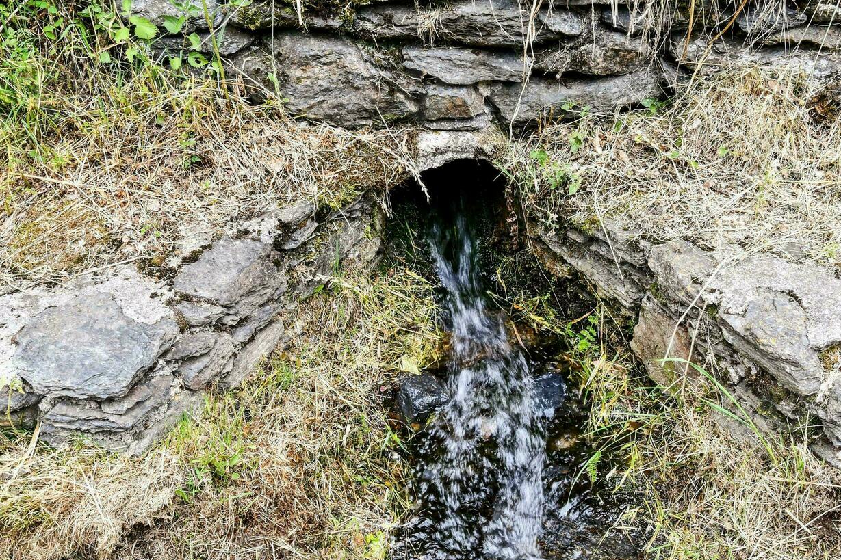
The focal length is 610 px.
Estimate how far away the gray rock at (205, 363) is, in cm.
251.2
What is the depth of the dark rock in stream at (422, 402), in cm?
299.0
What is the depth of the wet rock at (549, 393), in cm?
306.8
